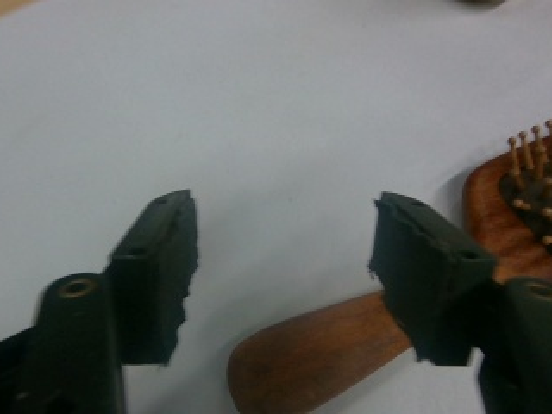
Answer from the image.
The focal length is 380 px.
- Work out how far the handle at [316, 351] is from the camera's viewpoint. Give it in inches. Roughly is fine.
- 5 inches from the camera.
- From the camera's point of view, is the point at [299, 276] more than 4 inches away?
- yes
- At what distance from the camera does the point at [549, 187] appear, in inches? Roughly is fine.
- That's 6 inches.
